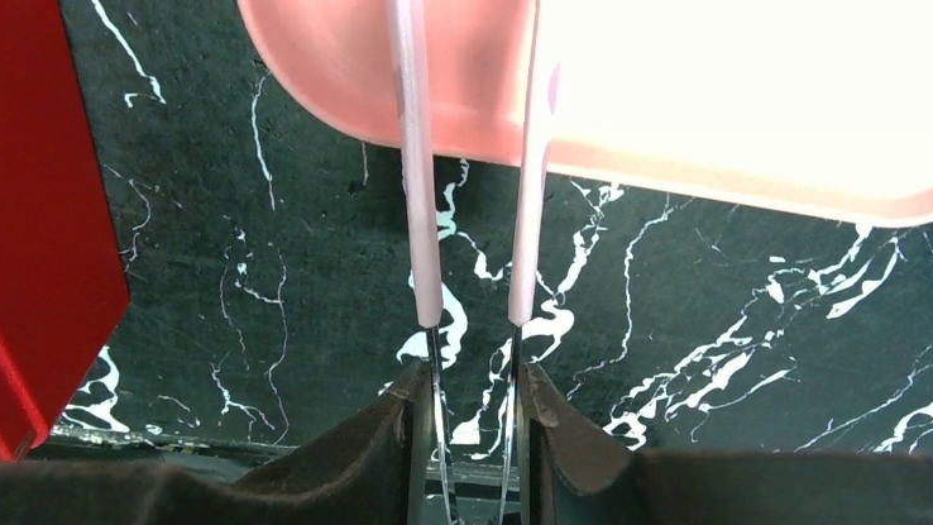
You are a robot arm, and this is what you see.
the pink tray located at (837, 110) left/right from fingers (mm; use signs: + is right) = +105
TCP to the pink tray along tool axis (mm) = 60
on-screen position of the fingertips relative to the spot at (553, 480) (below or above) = above
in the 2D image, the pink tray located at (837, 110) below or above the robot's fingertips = above
